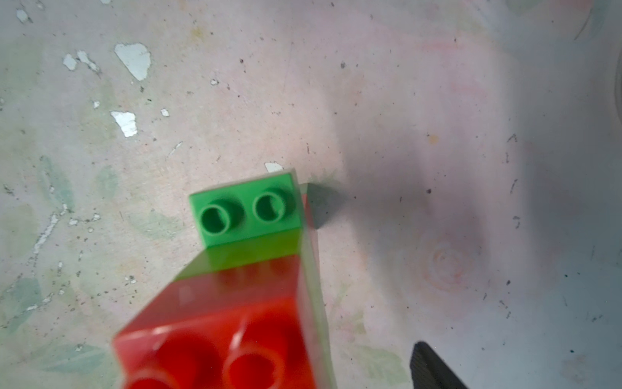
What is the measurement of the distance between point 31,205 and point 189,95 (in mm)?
128

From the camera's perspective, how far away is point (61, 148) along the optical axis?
0.173 metres

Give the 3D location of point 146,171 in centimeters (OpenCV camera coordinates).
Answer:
(-10.9, -1.4, 17.6)

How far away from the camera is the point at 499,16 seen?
16.3cm

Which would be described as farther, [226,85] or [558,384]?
[558,384]

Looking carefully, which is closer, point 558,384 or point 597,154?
point 597,154

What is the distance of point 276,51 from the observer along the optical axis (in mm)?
165

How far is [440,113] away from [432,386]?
0.500 feet

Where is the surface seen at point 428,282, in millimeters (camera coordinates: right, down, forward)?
(91, 63, 191)

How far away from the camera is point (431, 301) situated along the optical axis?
0.193 metres

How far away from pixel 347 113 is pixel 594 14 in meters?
0.169

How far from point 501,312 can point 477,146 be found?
4.98 inches

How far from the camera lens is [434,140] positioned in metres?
0.174

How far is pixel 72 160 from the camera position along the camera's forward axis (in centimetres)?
17.4

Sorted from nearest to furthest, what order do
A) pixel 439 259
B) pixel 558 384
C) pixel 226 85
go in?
pixel 226 85
pixel 439 259
pixel 558 384

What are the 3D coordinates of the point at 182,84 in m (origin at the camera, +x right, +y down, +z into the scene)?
(-0.080, -0.064, 0.168)

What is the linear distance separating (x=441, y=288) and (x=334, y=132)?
0.451 ft

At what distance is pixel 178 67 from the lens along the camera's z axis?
166 millimetres

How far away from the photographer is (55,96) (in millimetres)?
168

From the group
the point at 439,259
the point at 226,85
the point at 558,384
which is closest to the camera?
the point at 226,85

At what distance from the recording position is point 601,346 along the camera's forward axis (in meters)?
0.203

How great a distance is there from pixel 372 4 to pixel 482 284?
0.660ft
